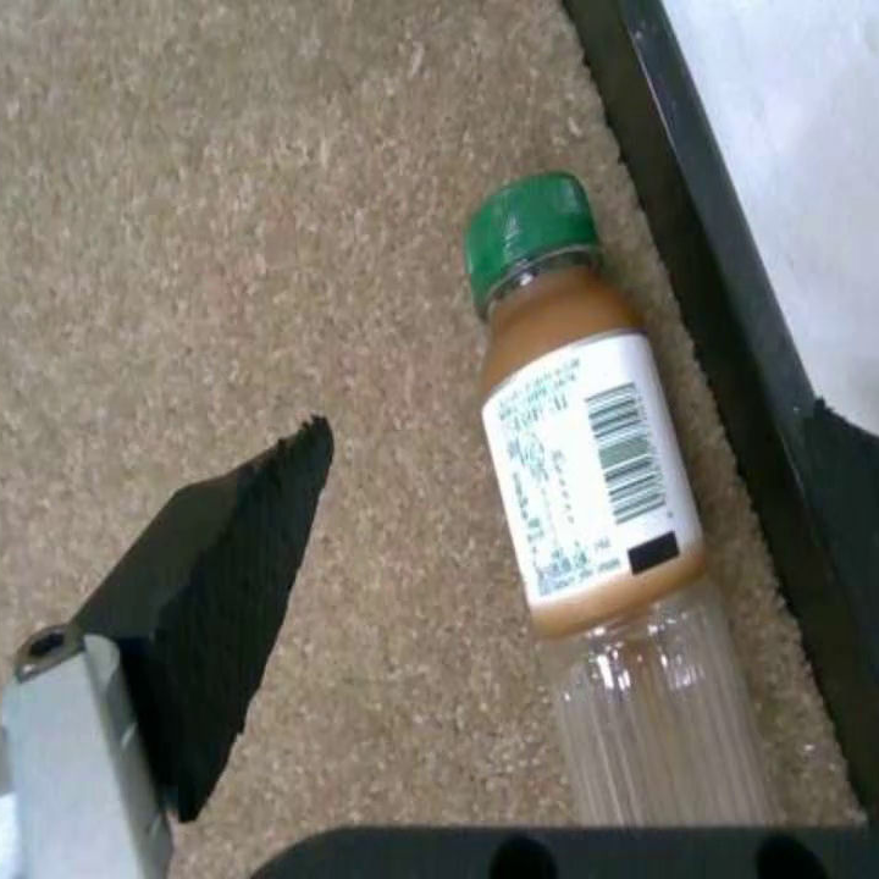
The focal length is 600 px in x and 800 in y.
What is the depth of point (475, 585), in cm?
20.9
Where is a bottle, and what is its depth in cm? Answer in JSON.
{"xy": [662, 748], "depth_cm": 15.2}
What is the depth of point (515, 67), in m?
0.221
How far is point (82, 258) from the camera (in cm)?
23.1
